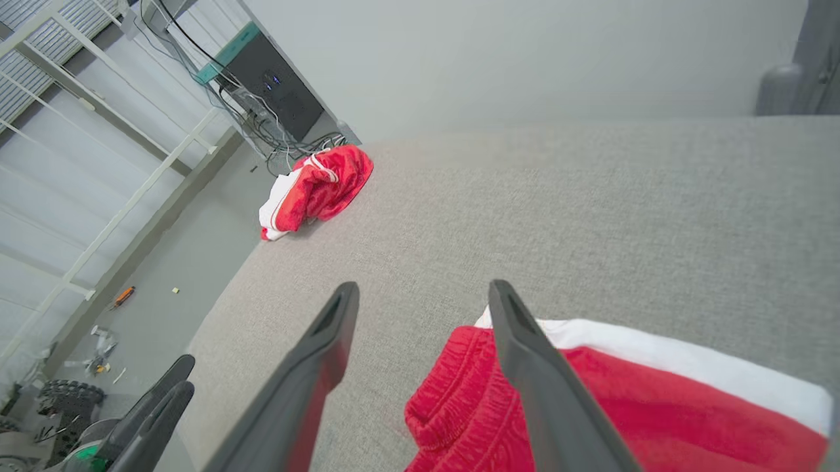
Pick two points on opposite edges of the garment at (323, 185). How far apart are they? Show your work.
Physical size ≈ 18.3 cm
Edge pixels: (259, 210), (373, 167)
Apparent size = √((373 - 259)² + (210 - 167)²) = 122 px
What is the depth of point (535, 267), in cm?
24.0
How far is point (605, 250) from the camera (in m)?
0.22
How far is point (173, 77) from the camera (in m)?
2.10
